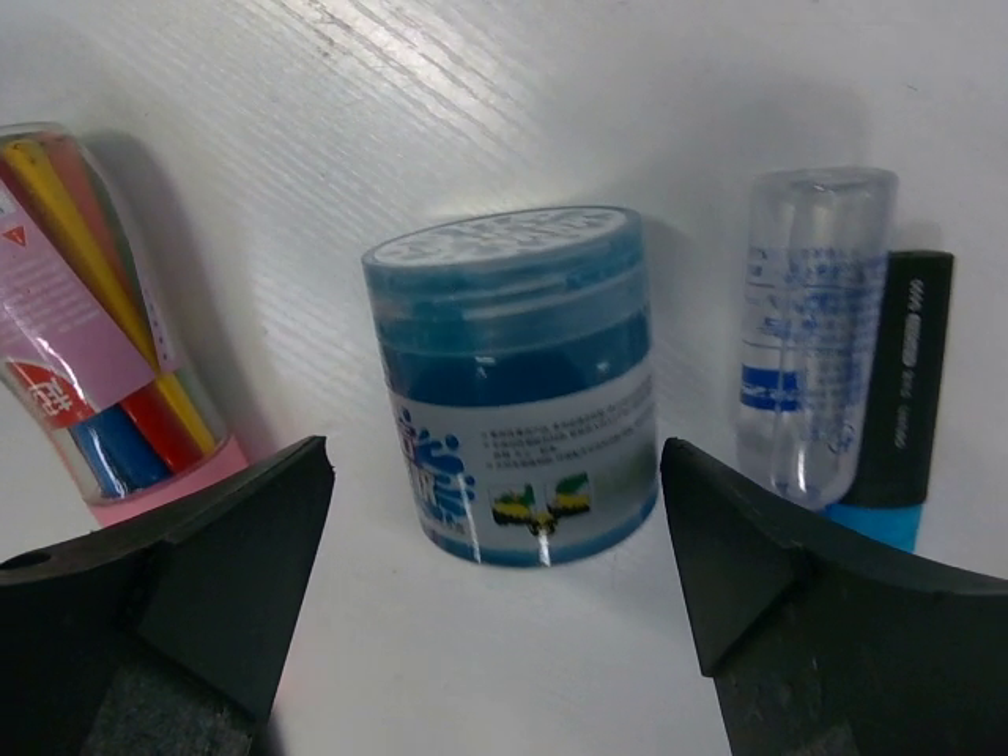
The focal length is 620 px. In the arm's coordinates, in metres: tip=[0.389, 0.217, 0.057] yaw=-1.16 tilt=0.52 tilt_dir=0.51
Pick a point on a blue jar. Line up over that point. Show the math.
Blue jar: at (518, 386)
Going straight down, the gripper lands at: (493, 452)
Gap right in the picture: about 0.008 m
Gap up in the picture: about 0.025 m
Picture right, in the arm's axes = (cos(yaw), sin(yaw)) = (cos(-1.16), sin(-1.16)) = (0.399, -0.917)
Picture up, in the arm's axes = (-sin(yaw), cos(yaw)) = (0.917, 0.399)
Move = gap right * picture right + gap up * picture up = 0.008 * (0.399, -0.917) + 0.025 * (0.917, 0.399) = (0.026, 0.003) m
New position = tip + move = (0.389, 0.217) + (0.026, 0.003) = (0.415, 0.220) m
Length of the move = sqrt(0.026^2 + 0.003^2) = 0.026 m
Lined up before moving (within 0.02 m)? 0.026 >= 0.02, so no
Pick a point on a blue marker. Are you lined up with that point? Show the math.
Blue marker: at (912, 380)
Going straight down, the gripper lands at: (493, 452)
Gap right in the picture: about 0.110 m
Gap up in the picture: about 0.012 m
Picture right, in the arm's axes = (cos(yaw), sin(yaw)) = (cos(-1.16), sin(-1.16)) = (0.399, -0.917)
Picture up, in the arm's axes = (-sin(yaw), cos(yaw)) = (0.917, 0.399)
Move = gap right * picture right + gap up * picture up = 0.110 * (0.399, -0.917) + 0.012 * (0.917, 0.399) = (0.055, -0.096) m
New position = tip + move = (0.389, 0.217) + (0.055, -0.096) = (0.444, 0.121) m
Length of the move = sqrt(0.055^2 + (-0.096)^2) = 0.111 m
Lined up (within 0.02 m)? 0.111 >= 0.02, so no
